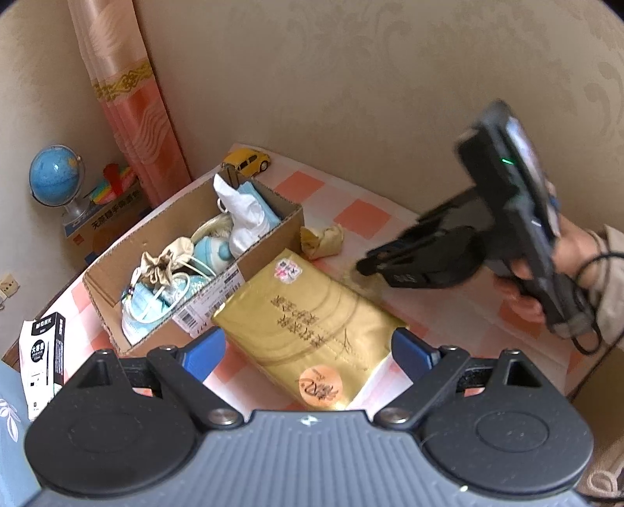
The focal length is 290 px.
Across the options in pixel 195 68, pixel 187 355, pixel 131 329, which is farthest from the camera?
pixel 195 68

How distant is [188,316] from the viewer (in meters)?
0.237

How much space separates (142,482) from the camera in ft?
0.112

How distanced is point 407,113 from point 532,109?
5.64 inches

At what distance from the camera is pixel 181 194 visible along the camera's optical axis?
0.450 metres

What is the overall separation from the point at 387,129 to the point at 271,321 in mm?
257

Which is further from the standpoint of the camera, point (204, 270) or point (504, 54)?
point (204, 270)

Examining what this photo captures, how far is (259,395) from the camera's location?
0.238 meters

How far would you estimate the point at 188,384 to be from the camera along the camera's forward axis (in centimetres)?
7.0

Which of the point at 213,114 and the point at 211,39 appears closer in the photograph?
the point at 211,39

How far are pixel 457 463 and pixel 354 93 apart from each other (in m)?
0.364

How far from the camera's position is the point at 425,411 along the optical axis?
0.194 feet

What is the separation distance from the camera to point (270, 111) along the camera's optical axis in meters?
0.430

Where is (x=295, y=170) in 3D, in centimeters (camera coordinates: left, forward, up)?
(2.0, 44.1, 14.4)

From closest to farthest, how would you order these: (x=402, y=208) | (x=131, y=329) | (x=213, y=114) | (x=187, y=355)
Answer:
1. (x=187, y=355)
2. (x=131, y=329)
3. (x=402, y=208)
4. (x=213, y=114)

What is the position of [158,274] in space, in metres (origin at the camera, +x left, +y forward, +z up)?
(0.147, 0.259, -0.012)

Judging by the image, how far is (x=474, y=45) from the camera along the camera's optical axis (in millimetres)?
176

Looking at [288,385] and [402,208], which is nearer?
[288,385]

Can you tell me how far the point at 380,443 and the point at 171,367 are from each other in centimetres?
6.3

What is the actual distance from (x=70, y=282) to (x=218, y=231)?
113.8 cm

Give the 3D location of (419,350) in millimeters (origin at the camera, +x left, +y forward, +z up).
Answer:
(-45, 110, -36)

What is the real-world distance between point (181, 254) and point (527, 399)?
315mm

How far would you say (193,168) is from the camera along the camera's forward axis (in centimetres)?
81.6
